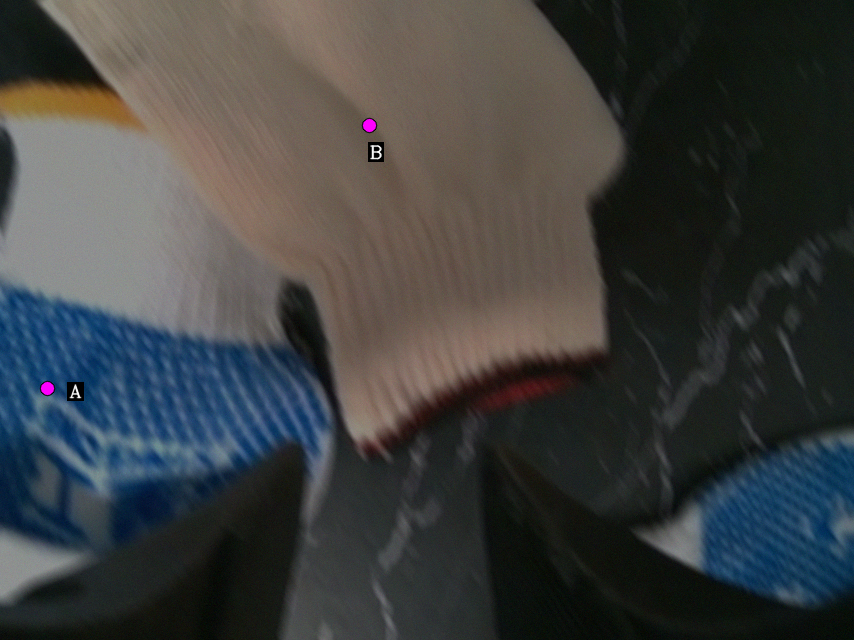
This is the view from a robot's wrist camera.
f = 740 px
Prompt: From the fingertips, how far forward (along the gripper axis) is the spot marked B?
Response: About 6.4 cm

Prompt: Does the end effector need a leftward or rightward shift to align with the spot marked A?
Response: Left

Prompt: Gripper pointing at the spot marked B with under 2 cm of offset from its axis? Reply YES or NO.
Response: NO

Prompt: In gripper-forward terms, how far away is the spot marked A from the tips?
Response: About 2.5 cm

